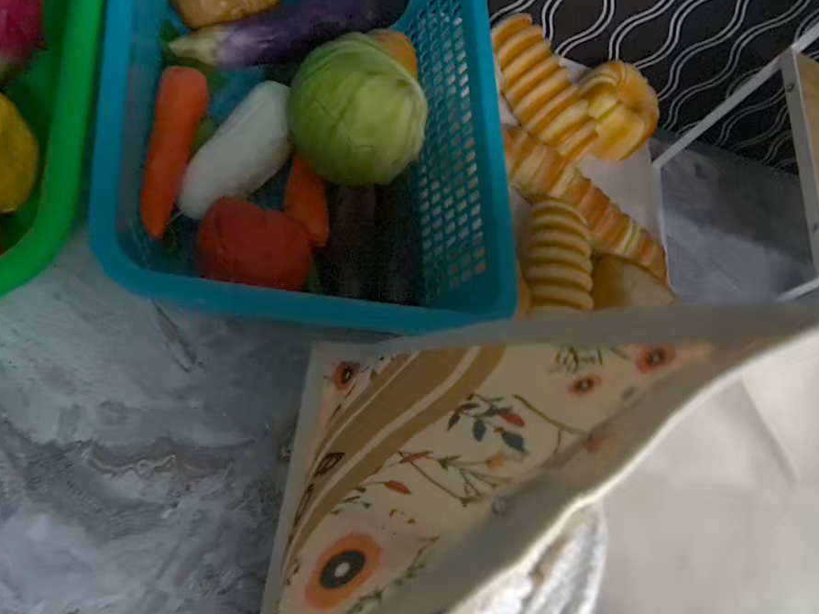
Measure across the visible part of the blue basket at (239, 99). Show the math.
True size ≈ 27.0 cm
Edges: (98, 99), (496, 99)
Apparent size = 496 − 98 = 398 px
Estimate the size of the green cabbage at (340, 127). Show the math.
True size ≈ 8.6 cm
Edges: (307, 161), (402, 66)
Apparent size = √((402 − 307)² + (161 − 66)²) = 134 px
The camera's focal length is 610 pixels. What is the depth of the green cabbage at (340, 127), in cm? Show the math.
Depth = focal length × true size / apparent size = 610 × 8.6 / 134 = 39.1 cm
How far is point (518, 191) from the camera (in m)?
0.568
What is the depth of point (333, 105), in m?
0.401
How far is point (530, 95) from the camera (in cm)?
57.7
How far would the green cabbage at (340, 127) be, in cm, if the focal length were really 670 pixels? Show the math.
Depth = focal length × true size / apparent size = 670 × 8.6 / 134 = 43.0 cm
